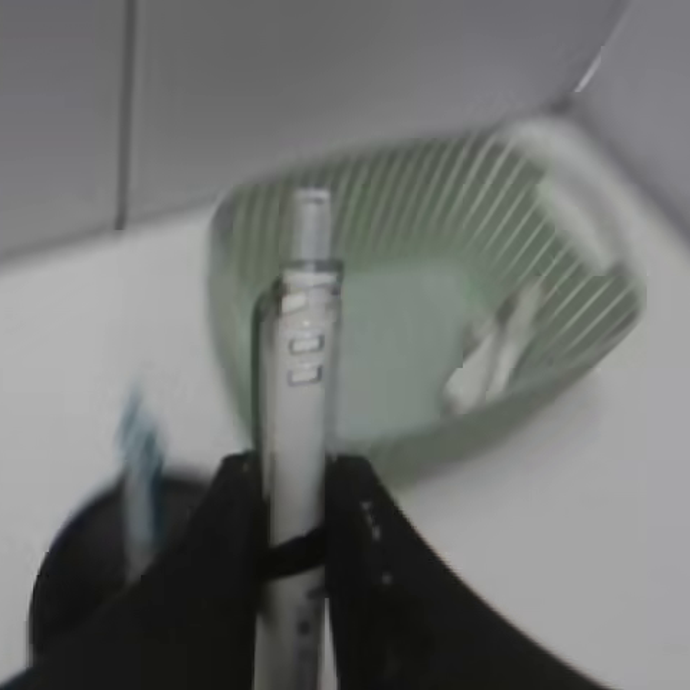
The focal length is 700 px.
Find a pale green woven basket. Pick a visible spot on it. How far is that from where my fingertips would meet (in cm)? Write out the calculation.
Where the fingertips would meet: pixel (292, 506), depth ≈ 12.0 cm
Pale green woven basket: pixel (443, 223), depth ≈ 47.3 cm
Ahead = object depth - fingertip depth = 47.3 - 12.0 = 35.3 cm
Right of the fingertips ≈ 10.8 cm
Down from the fingertips ≈ -9.6 cm
Straight-line distance = sqrt(ahead^2 + right^2 + down^2) = sqrt(35.3^2 + 10.8^2 + (-9.6)^2) = 38.1 cm
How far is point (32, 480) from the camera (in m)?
0.353
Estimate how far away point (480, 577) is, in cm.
36.2
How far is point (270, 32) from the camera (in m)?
0.413
